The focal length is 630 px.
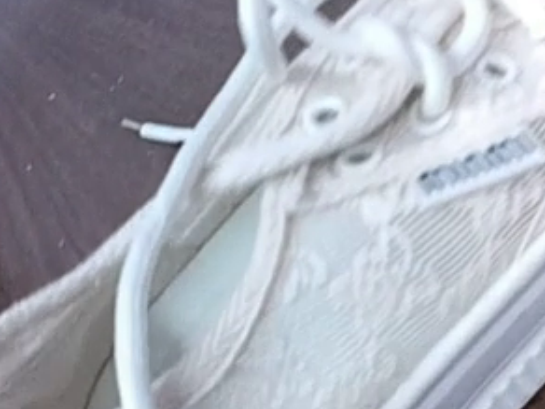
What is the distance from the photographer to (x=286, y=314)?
0.107m

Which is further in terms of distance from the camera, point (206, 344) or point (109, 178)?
point (109, 178)

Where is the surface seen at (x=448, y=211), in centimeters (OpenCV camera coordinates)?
(3.0, 0.1, 10.4)

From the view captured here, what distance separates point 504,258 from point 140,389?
6.5 cm

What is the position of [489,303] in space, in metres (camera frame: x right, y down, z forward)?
(0.037, 0.017, 0.103)

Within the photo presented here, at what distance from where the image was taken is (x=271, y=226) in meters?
0.110

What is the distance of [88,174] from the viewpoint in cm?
27.1

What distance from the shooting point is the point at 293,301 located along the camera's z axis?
0.352ft

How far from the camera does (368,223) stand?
10.7 centimetres

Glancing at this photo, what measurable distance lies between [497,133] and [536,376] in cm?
5.1

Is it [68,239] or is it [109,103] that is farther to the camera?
[109,103]

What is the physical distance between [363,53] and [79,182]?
18.6 centimetres

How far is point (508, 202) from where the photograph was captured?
10.4 cm

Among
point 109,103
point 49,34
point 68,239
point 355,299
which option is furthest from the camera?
point 49,34

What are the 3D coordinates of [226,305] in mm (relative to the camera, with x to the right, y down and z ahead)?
(-8, 17, 109)

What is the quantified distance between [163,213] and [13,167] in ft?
0.770

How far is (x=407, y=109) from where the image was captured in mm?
114

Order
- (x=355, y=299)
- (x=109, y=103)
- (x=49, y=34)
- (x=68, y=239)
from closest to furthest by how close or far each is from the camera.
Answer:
(x=355, y=299)
(x=68, y=239)
(x=109, y=103)
(x=49, y=34)

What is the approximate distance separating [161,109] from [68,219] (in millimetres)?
61

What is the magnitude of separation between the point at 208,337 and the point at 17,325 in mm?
39

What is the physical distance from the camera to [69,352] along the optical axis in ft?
0.395

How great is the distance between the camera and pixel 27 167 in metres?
0.308

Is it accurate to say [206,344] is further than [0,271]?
No
